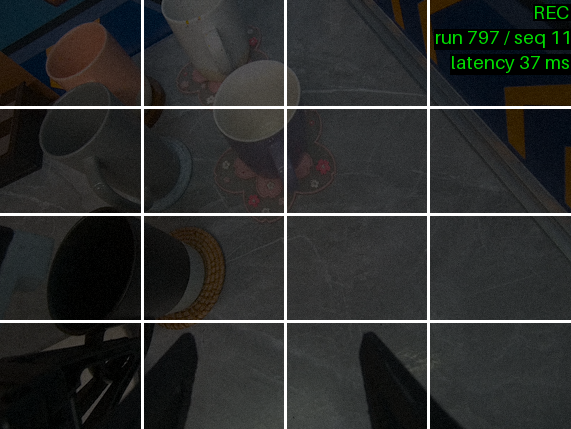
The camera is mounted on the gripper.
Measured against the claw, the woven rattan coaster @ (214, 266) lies left.
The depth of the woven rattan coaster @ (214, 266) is 27.4 centimeters.
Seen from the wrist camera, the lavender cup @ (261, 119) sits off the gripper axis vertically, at 4.4 centimeters up.
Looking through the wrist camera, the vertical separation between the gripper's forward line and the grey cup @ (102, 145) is 3.5 centimeters up.
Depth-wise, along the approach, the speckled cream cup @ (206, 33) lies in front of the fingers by 28.1 centimeters.
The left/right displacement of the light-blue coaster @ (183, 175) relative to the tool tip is 12.3 centimeters left.
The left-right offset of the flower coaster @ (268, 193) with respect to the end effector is 0.7 centimeters left.
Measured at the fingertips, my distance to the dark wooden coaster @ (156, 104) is 39.0 centimeters.
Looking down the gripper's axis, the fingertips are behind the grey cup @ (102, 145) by 16.4 centimeters.
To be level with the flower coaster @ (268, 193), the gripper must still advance 20.7 centimeters.
